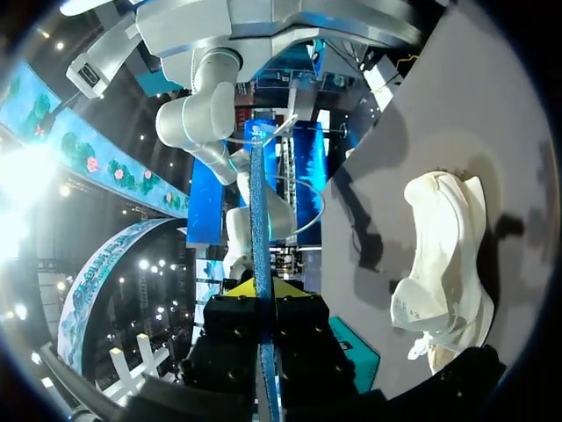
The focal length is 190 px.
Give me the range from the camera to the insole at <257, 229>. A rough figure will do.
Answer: Close to 9cm.
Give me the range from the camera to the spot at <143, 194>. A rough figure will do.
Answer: Close to 400cm.
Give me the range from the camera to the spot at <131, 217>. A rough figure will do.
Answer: Close to 396cm.
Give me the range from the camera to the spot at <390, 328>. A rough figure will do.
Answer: Close to 30cm.
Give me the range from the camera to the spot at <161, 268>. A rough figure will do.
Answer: Close to 475cm.
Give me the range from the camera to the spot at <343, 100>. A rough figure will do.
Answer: Close to 214cm.
